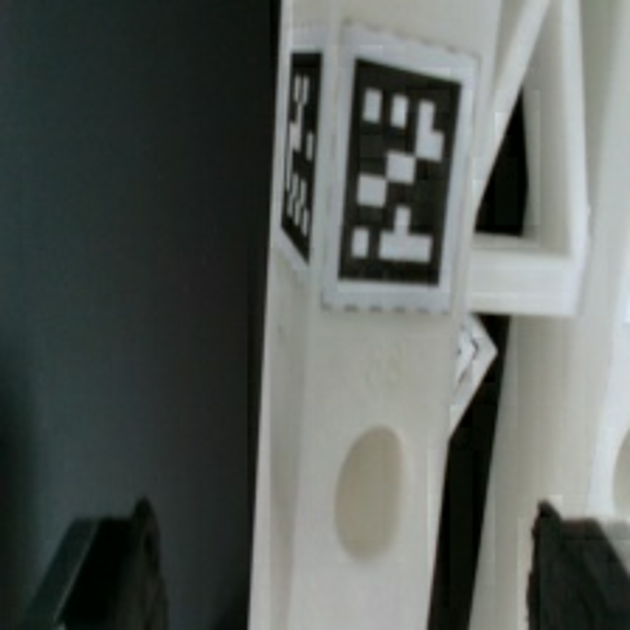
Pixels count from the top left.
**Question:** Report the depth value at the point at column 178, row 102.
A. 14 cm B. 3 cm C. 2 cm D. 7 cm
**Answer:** A.

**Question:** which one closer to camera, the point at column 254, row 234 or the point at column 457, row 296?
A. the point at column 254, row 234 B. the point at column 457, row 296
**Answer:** B.

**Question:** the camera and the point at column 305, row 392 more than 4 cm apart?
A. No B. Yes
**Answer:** B.

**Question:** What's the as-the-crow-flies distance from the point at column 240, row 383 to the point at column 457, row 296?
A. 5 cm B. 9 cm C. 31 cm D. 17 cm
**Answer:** B.

